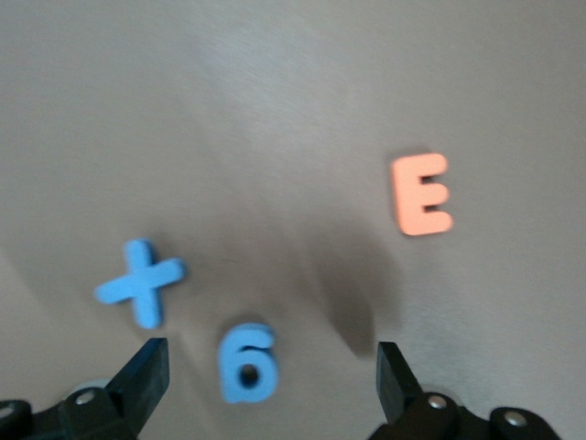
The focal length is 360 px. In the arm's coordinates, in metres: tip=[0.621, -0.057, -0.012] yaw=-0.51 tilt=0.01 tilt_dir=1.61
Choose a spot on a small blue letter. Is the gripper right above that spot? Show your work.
Small blue letter: pixel (249, 373)
Where the gripper would land: (273, 358)
Offset right in the image ≈ -0.011 m
Offset up in the image ≈ -0.004 m
Image right, in the arm's axes = (cos(yaw), sin(yaw)) = (cos(-0.51), sin(-0.51)) = (0.873, -0.488)
Image up, in the arm's axes = (-sin(yaw), cos(yaw)) = (0.488, 0.873)
Move = offset right × image right + offset up × image up = -0.011 × (0.873, -0.488) + (-0.004) × (0.488, 0.873) = (-0.012, 0.002) m
Target = tip + move = (0.621, -0.057) + (-0.012, 0.002) = (0.609, -0.055) m
Length of the move = √((-0.012)² + 0.002²) = 0.012 m
Lined up (within 0.02 m)? 0.012 < 0.02, so yes
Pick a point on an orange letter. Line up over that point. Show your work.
Orange letter: pixel (414, 194)
Where the gripper would land: (273, 358)
Offset right in the image ≈ 0.059 m
Offset up in the image ≈ 0.074 m
Image right, in the arm's axes = (cos(yaw), sin(yaw)) = (cos(-0.51), sin(-0.51)) = (0.873, -0.488)
Image up, in the arm's axes = (-sin(yaw), cos(yaw)) = (0.488, 0.873)
Move = offset right × image right + offset up × image up = 0.059 × (0.873, -0.488) + 0.074 × (0.488, 0.873) = (0.088, 0.036) m
Target = tip + move = (0.621, -0.057) + (0.088, 0.036) = (0.709, -0.021) m
Length of the move = √(0.088² + 0.036²) = 0.095 m
Already lined up (within 0.02 m)? 0.095 ≥ 0.02, so no
